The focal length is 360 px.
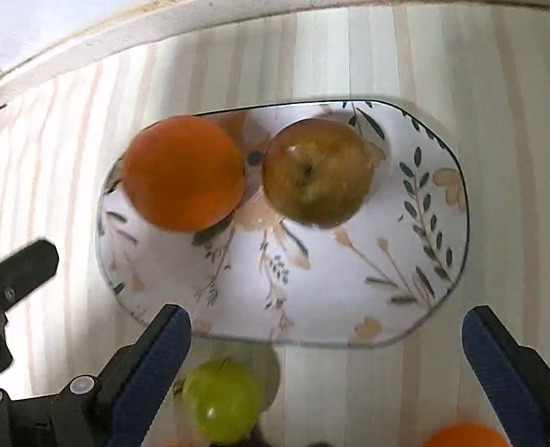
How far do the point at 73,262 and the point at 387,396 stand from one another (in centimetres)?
30.1

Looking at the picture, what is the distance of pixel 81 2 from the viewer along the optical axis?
26.2 centimetres

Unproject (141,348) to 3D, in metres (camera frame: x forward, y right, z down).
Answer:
(0.090, -0.037, 0.034)

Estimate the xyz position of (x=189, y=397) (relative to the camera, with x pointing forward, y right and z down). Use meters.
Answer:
(0.217, -0.060, 0.115)

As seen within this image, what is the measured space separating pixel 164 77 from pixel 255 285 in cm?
20.7

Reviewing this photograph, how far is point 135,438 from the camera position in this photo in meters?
0.074

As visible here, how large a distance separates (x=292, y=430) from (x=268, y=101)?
247 mm

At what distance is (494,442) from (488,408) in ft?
0.126

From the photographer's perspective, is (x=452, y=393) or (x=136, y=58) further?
(x=136, y=58)

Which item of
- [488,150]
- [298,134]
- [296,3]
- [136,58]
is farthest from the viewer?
[136,58]

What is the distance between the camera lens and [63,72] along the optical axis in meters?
0.360

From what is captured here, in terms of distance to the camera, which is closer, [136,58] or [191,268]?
[191,268]

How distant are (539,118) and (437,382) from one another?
202 mm

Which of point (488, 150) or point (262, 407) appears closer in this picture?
point (488, 150)

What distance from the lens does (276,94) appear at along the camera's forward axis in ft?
0.883

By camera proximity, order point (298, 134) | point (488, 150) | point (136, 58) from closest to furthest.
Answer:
1. point (298, 134)
2. point (488, 150)
3. point (136, 58)

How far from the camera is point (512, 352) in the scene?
74 millimetres

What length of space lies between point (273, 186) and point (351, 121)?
2.96 inches

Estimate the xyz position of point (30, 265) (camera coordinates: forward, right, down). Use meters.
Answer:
(0.129, -0.105, 0.019)

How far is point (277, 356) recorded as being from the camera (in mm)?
245

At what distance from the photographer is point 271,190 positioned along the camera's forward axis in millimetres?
201

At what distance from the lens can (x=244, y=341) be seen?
0.833 ft

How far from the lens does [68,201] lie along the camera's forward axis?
1.080 feet
